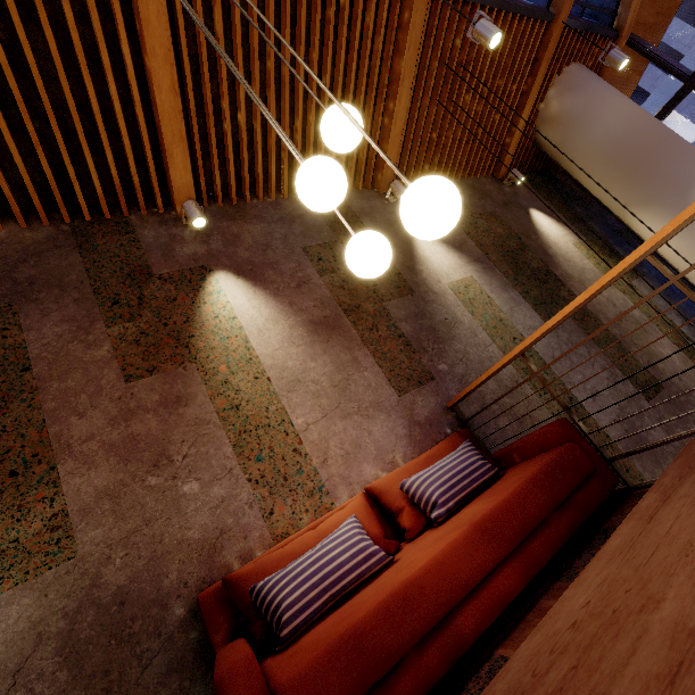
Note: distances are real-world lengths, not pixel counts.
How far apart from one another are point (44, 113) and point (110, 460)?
113 inches

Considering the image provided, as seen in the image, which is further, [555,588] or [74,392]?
[74,392]

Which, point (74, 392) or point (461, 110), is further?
point (461, 110)

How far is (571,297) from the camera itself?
16.7ft

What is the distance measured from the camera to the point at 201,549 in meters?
2.33

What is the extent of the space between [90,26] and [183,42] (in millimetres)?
663

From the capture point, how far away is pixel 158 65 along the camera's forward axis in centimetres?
298

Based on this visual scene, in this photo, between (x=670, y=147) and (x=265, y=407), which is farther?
(x=670, y=147)

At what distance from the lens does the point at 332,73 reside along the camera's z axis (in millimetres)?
4058

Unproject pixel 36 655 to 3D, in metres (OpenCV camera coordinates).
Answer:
(-1.61, 1.60, 1.90)

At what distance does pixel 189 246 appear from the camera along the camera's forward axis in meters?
3.63

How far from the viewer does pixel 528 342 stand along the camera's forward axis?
255cm

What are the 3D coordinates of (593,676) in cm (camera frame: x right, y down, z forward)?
(49, 65, 72)

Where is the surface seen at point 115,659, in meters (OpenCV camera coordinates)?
(-1.25, 1.68, 1.97)

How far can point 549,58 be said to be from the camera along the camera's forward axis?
536cm

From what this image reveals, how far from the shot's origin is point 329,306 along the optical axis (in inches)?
147

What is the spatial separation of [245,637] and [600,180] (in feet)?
23.8

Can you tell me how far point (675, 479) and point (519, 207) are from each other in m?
5.80

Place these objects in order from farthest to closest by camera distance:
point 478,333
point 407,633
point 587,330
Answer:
point 587,330, point 478,333, point 407,633

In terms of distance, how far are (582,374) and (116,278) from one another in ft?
16.4

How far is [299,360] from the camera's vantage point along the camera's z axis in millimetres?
3288

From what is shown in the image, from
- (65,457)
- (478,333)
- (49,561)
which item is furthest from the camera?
(478,333)

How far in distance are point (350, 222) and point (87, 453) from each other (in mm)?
3582
